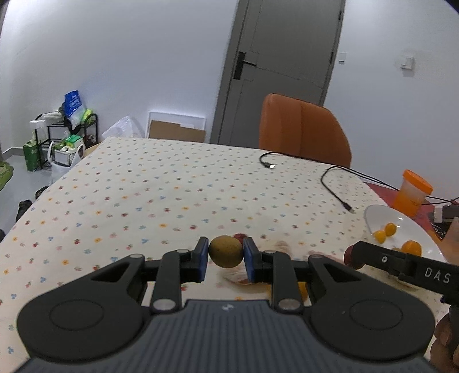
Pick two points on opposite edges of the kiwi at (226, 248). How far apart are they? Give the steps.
Physical size ≈ 2.2 cm
Edges: (226, 235), (226, 268)
Apparent size = 268 − 235 = 33 px
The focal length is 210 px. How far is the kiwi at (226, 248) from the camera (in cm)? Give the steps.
Depth = focal length × physical size / apparent size = 210 × 2.2 / 33 = 14.0 cm
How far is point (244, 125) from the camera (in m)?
1.649
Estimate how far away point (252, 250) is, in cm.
11.8
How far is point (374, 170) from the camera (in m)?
1.028
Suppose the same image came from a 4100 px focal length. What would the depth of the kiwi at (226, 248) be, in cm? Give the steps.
Depth = focal length × physical size / apparent size = 4100 × 2.2 / 33 = 273.3 cm
